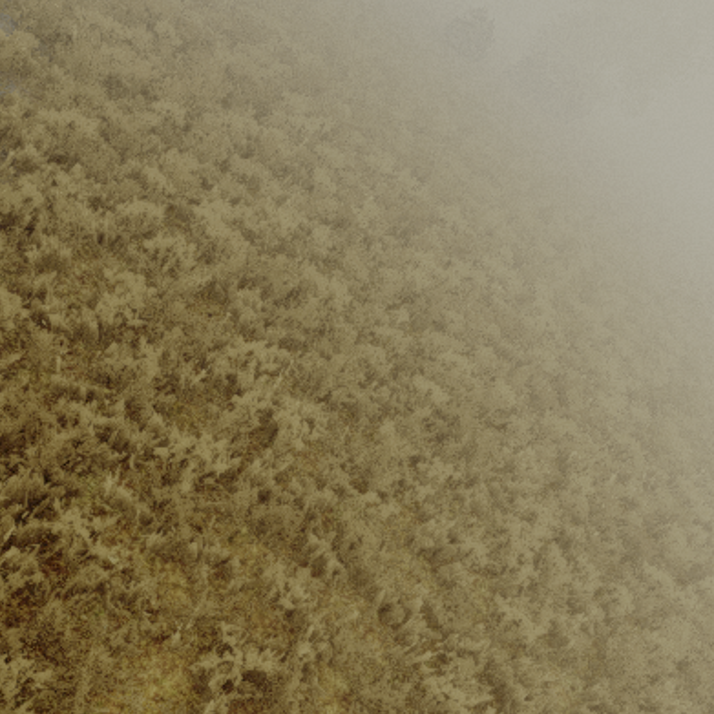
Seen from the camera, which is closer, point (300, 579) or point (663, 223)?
point (300, 579)

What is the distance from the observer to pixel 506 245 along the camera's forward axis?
14.8 metres

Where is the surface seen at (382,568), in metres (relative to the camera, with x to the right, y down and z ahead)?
(0.27, 2.05, 5.68)

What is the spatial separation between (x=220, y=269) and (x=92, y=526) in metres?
3.78

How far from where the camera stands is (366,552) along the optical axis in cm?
588

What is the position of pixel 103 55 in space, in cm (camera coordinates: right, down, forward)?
(-441, -530, 1054)

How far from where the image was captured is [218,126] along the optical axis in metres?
9.86

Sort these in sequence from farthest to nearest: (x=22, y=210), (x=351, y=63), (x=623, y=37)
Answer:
(x=623, y=37) → (x=351, y=63) → (x=22, y=210)

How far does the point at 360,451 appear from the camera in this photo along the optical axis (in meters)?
6.78

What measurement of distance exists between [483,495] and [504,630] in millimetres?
1636

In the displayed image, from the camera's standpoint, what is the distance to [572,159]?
101 feet

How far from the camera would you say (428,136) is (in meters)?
17.5

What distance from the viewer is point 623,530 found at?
331 inches

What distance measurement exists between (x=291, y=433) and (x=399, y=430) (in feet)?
5.14

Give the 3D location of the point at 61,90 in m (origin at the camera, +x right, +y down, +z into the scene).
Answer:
(-4.11, -3.74, 8.46)

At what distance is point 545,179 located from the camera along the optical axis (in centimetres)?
2288

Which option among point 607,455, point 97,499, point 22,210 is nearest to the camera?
point 97,499

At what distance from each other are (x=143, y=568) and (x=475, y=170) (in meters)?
16.8

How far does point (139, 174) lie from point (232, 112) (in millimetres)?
2873

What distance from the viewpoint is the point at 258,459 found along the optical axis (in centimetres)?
614

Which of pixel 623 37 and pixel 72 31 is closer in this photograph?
pixel 72 31

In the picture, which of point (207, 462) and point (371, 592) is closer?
point (207, 462)

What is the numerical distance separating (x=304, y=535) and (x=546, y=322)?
351 inches
